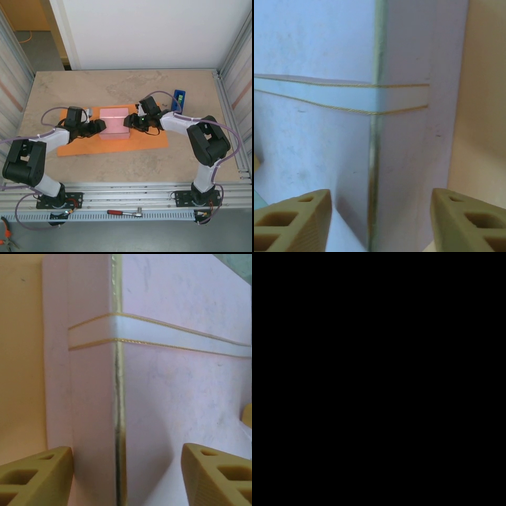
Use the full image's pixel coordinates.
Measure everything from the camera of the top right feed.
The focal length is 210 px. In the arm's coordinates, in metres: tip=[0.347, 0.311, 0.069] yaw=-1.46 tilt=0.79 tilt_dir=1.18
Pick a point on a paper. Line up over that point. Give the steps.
Paper: pixel (408, 145)
Where the gripper would land: (382, 198)
Offset right in the picture ≈ 0.012 m
Offset up in the picture ≈ 0.026 m
Picture right, in the arm's axes = (cos(yaw), sin(yaw)) = (cos(-1.46), sin(-1.46)) = (0.111, -0.994)
Picture up, in the arm's axes = (-sin(yaw), cos(yaw)) = (0.994, 0.111)
Move = offset right × picture right + offset up × picture up = 0.012 × (0.111, -0.994) + 0.026 × (0.994, 0.111) = (0.027, -0.009) m
Goal = tip + move = (0.347, 0.311) + (0.027, -0.009) = (0.374, 0.302) m
Distance to move = √(0.027² + (-0.009)²) = 0.028 m
Lined up before the move (within 0.02 m)? 0.028 ≥ 0.02, so no
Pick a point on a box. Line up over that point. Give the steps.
Box: pixel (317, 118)
Where the gripper would land: (382, 198)
Offset right in the picture ≈ -0.023 m
Offset up in the picture ≈ 0.036 m
Picture right, in the arm's axes = (cos(yaw), sin(yaw)) = (cos(-1.46), sin(-1.46)) = (0.111, -0.994)
Picture up, in the arm's axes = (-sin(yaw), cos(yaw)) = (0.994, 0.111)
Move = offset right × picture right + offset up × picture up = -0.023 × (0.111, -0.994) + 0.036 × (0.994, 0.111) = (0.033, 0.027) m
Goal = tip + move = (0.347, 0.311) + (0.033, 0.027) = (0.380, 0.338) m
Distance to move = √(0.033² + 0.027²) = 0.043 m
Lined up before the move (within 0.02 m)? 0.043 ≥ 0.02, so no
